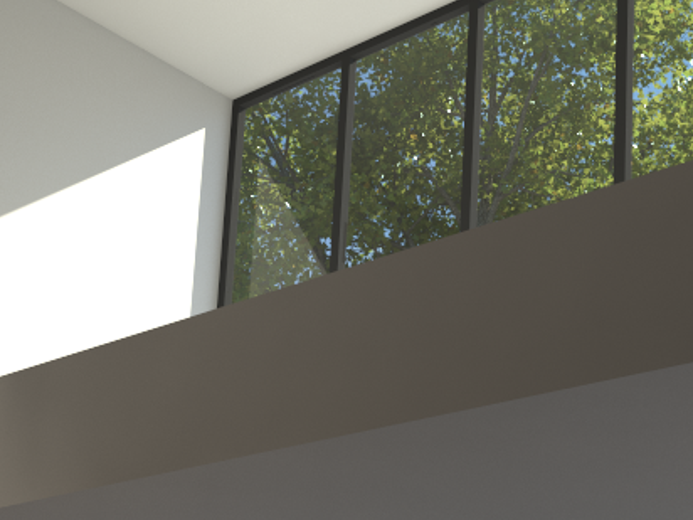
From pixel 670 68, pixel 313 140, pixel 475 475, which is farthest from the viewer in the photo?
pixel 313 140

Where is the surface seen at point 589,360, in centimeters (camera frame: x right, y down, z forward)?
(59, 24, 351)

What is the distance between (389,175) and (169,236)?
4.30 feet

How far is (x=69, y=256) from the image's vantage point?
7.61 meters

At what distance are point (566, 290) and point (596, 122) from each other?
3366 mm

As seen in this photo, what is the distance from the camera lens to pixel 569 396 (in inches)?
141

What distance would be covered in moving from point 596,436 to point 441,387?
17.7 inches

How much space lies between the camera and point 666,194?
139 inches

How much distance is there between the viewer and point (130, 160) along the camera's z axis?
26.5 ft

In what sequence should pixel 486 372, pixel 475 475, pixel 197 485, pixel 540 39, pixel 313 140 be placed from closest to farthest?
1. pixel 486 372
2. pixel 475 475
3. pixel 197 485
4. pixel 540 39
5. pixel 313 140

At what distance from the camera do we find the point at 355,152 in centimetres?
795

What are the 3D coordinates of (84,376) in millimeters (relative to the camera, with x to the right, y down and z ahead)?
(-882, 391, 4930)

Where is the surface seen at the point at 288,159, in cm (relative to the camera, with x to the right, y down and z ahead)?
(-32, -54, 833)

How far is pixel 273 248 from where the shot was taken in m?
8.17

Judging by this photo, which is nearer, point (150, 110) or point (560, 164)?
point (560, 164)

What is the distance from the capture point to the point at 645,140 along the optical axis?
6.64 m

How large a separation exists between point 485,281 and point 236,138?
5.00 meters

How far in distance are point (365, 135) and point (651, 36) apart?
5.66 feet

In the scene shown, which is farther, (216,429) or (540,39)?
(540,39)

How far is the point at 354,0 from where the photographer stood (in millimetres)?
7825

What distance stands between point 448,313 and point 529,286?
26cm

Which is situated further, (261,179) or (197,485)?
(261,179)

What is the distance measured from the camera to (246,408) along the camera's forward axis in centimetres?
431
